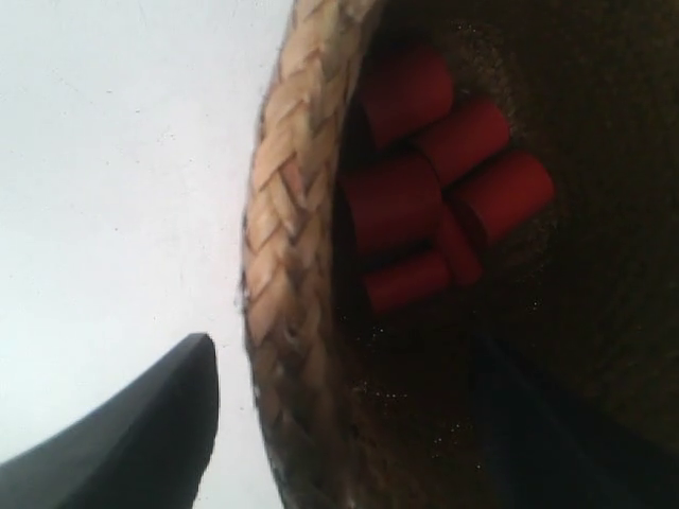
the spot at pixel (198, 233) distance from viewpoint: 31.2 cm
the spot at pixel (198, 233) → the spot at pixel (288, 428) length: 23.8 cm
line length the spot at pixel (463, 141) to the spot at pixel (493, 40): 6.9 cm
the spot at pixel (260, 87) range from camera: 31.7 cm
